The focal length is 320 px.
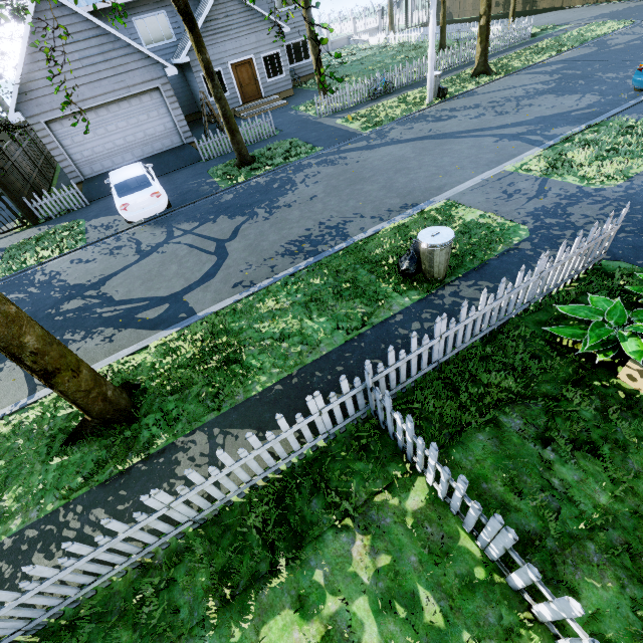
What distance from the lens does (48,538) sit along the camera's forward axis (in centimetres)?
445

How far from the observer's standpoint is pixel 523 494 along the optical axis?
3662 millimetres

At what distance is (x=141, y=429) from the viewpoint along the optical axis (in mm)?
5457

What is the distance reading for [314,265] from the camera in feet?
26.3

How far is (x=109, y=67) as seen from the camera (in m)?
13.6

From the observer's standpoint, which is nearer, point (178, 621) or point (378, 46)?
point (178, 621)

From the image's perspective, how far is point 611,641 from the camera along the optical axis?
9.13 feet

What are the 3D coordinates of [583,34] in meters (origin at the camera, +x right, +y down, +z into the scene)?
(15.37, -16.84, 18.88)

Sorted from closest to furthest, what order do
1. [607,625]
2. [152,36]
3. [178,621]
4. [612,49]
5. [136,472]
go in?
[607,625] < [178,621] < [136,472] < [612,49] < [152,36]

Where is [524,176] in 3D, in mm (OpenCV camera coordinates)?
(5685, -4057, 8984)

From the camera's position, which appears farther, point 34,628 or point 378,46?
point 378,46

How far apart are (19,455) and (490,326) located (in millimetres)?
8322

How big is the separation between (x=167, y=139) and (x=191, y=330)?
45.4 feet

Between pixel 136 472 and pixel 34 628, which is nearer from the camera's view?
pixel 34 628

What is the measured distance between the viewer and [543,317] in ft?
17.7

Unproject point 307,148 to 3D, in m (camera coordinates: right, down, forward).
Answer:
(-0.59, -7.56, 14.02)

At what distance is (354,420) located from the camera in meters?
4.69

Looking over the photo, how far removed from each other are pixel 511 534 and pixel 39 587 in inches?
181

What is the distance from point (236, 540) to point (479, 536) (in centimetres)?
280

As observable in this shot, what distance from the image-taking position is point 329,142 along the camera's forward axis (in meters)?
14.4

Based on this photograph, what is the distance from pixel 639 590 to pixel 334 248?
24.5 feet

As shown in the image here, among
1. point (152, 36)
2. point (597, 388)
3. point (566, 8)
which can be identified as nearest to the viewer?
point (597, 388)

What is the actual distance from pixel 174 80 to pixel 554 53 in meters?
22.4
